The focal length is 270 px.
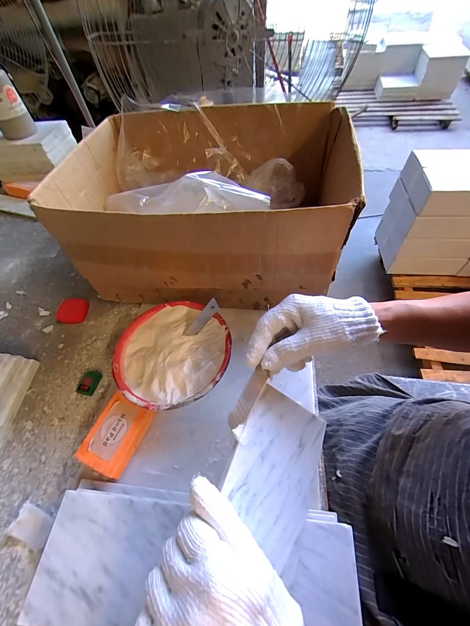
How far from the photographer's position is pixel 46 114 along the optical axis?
6.768 feet

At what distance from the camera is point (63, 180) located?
0.407 metres

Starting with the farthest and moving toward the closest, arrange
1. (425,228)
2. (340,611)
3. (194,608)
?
(425,228) > (340,611) > (194,608)

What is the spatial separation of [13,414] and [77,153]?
427 mm

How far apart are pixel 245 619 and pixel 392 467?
0.246 metres

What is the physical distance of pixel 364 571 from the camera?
30.8 centimetres

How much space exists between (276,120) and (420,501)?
0.602 m

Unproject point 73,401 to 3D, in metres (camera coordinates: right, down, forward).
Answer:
(-0.252, 0.137, 0.414)

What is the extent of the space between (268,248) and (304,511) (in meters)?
0.293

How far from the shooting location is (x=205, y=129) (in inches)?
20.00

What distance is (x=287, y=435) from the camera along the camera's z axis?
28.3 centimetres

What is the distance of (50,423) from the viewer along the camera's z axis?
39.5 cm

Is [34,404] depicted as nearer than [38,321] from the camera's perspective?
Yes

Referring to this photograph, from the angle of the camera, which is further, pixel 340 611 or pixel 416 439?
pixel 416 439

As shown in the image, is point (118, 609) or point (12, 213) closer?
point (118, 609)

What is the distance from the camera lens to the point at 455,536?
24.5 centimetres

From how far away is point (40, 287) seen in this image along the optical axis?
1.834 ft

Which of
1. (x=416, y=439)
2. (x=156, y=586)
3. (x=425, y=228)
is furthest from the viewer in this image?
(x=425, y=228)

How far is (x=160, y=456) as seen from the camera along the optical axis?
0.350 m

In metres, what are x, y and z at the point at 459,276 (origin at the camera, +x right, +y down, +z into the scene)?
(1.054, -0.172, 1.248)

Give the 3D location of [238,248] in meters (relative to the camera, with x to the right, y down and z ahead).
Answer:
(0.004, -0.082, 0.338)

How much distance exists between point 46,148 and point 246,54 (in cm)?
63.1

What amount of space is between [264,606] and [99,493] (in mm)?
210
